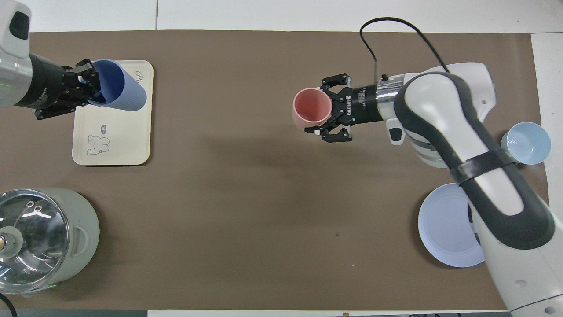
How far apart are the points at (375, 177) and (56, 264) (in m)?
0.831
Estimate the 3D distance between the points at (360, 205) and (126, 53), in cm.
81.2
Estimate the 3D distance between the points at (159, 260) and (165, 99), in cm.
45.3
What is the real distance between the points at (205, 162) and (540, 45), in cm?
104.7
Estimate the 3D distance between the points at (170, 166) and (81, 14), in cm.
54.8
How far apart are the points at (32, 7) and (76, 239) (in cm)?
73.8
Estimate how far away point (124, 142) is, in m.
0.858
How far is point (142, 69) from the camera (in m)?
0.880
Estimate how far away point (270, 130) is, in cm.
87.3
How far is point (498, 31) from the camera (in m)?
0.903
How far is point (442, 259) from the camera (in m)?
0.810
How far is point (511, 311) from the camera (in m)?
0.353
